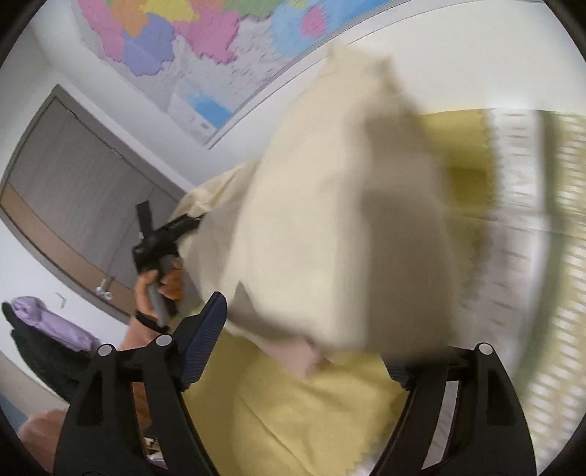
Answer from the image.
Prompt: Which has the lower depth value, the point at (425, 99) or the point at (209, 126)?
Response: The point at (425, 99)

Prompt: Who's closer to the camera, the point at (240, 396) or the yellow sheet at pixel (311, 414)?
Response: The yellow sheet at pixel (311, 414)

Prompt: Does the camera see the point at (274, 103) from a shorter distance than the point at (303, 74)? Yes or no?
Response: No

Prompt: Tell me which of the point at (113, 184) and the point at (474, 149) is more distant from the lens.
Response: The point at (113, 184)

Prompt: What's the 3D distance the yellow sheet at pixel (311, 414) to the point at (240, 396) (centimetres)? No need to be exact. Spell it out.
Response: Ten centimetres

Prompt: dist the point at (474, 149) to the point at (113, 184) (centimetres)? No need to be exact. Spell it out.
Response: One hundred forty centimetres

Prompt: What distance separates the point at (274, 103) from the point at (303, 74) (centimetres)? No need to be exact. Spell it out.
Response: Nine centimetres

